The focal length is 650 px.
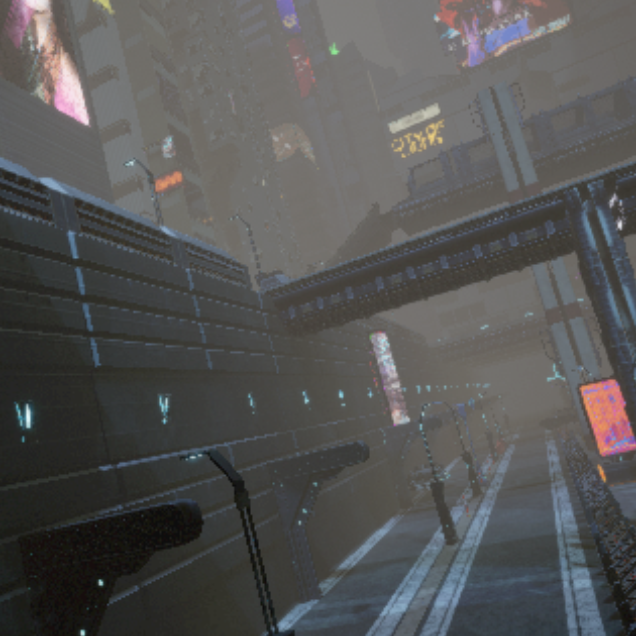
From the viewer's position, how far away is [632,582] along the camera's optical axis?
1550cm

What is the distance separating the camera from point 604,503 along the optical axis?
24264 mm

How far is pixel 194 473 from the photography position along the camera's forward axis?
18003 millimetres

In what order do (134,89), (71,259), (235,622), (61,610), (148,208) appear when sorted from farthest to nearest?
(134,89)
(148,208)
(235,622)
(71,259)
(61,610)

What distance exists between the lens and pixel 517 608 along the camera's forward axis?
1675 cm

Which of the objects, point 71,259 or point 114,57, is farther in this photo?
point 114,57

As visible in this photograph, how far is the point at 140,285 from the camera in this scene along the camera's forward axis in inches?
721

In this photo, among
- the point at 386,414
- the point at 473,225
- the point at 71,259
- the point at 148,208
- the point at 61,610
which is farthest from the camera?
the point at 148,208

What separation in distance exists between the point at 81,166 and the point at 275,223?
1687 inches

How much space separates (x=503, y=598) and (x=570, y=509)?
1139 cm

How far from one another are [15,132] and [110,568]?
28676 mm

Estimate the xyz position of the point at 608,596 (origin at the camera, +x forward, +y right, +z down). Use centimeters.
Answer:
(1626, 701, 686)

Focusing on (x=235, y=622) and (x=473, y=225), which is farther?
(x=473, y=225)

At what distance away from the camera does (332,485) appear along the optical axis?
29.3 meters

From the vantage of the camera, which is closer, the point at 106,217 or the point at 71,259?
the point at 71,259

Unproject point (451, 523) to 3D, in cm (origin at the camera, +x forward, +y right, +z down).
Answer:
(2600, 517, 826)

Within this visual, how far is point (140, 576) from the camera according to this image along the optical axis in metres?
14.4

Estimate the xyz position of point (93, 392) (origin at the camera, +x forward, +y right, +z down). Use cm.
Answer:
(1527, -554, 184)

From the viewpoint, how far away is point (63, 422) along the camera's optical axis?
543 inches

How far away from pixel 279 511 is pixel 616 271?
14.9m

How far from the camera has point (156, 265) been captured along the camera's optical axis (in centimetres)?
1958

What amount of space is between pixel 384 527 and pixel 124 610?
22125 millimetres

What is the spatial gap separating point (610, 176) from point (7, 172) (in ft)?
68.8
